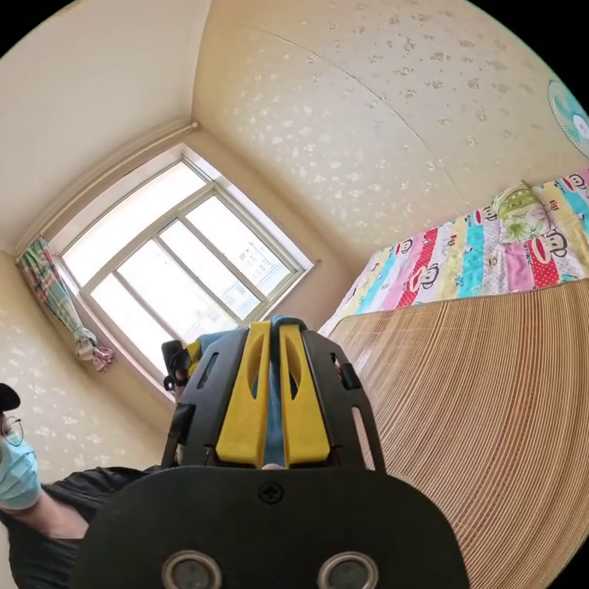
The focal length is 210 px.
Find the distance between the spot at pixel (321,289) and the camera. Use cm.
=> 197.8
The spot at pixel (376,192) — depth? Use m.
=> 1.423
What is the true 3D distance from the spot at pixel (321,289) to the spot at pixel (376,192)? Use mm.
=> 949
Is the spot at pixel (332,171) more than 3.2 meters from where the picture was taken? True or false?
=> false
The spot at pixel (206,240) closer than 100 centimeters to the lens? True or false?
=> false
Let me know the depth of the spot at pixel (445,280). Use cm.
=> 84.9
